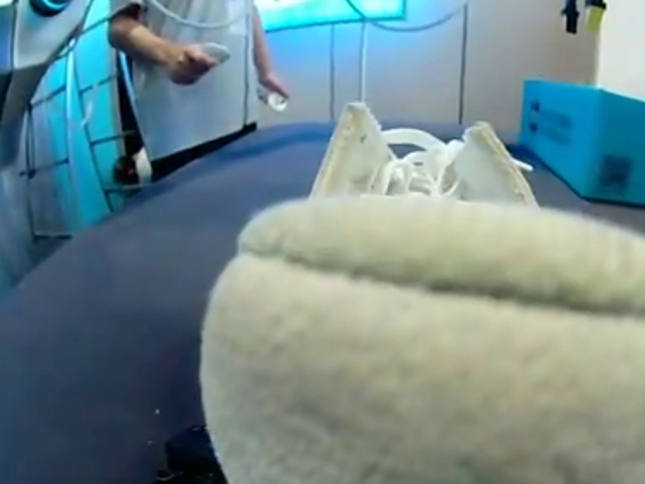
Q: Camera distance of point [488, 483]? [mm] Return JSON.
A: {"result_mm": 34}
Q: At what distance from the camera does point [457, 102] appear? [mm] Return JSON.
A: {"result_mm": 1777}
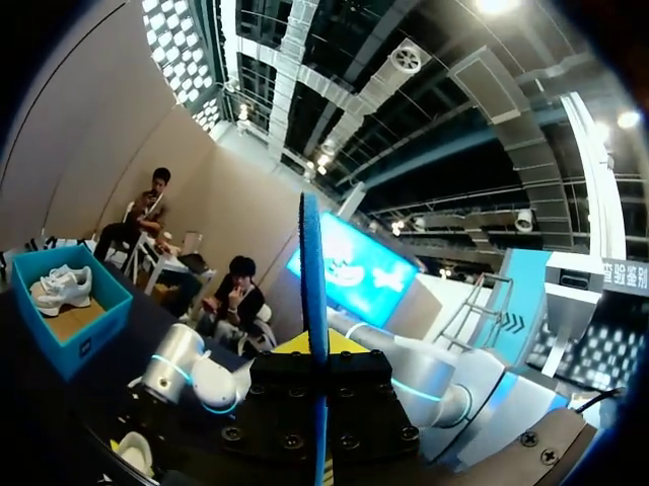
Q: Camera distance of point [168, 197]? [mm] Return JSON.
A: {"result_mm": 1909}
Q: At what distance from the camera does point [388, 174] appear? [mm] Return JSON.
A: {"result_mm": 5328}
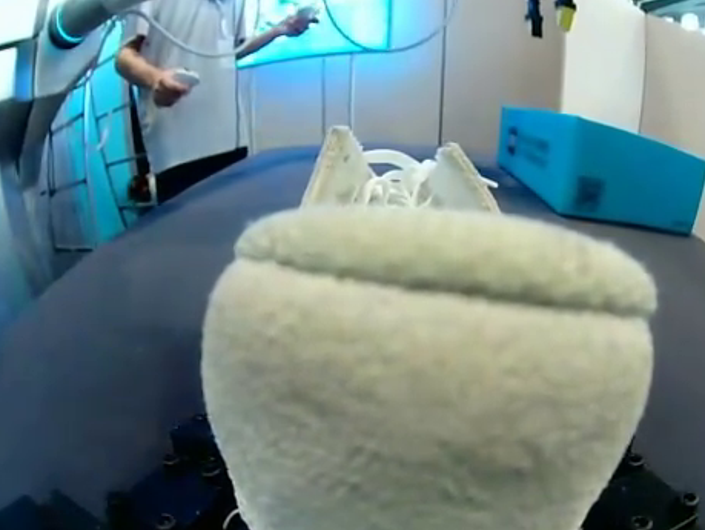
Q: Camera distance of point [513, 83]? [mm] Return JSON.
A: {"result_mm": 1413}
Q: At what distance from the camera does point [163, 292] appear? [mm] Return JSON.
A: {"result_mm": 246}
